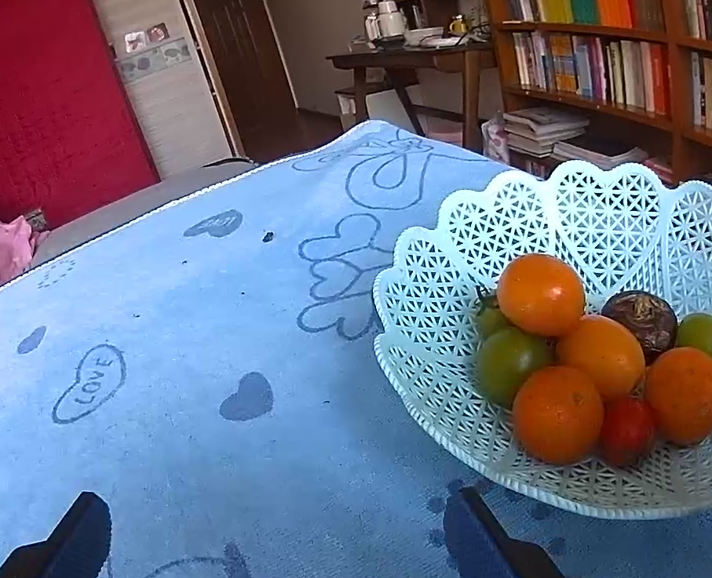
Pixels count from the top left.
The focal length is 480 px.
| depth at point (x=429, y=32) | 1897 millimeters |
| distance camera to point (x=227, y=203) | 535 millimeters |
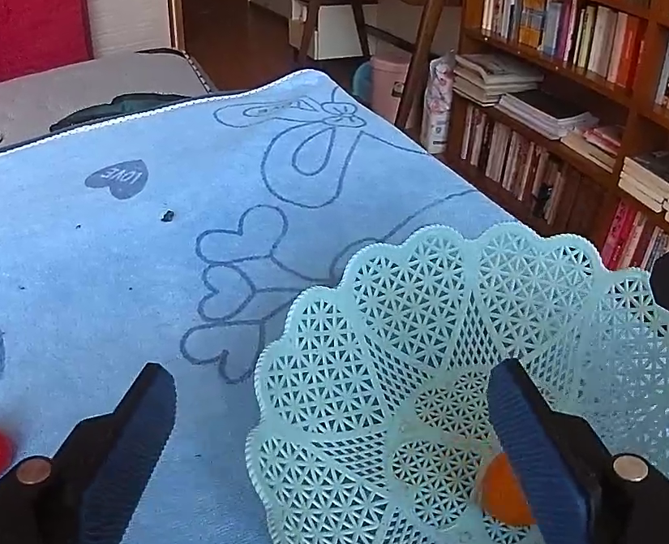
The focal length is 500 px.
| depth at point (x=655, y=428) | 199 millimeters |
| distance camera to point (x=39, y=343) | 280 millimeters |
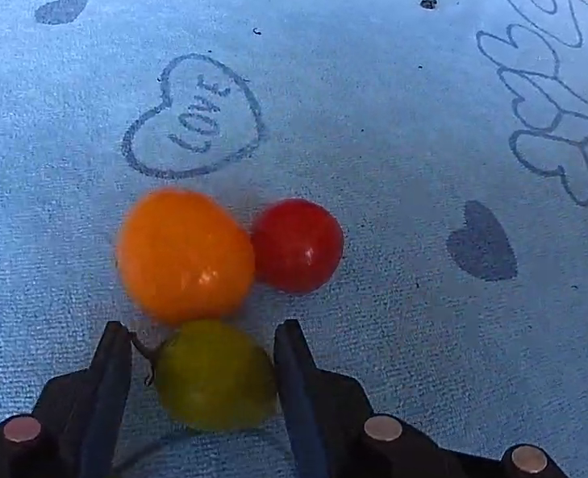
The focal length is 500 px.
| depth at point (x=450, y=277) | 171 millimeters |
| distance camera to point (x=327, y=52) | 244 millimeters |
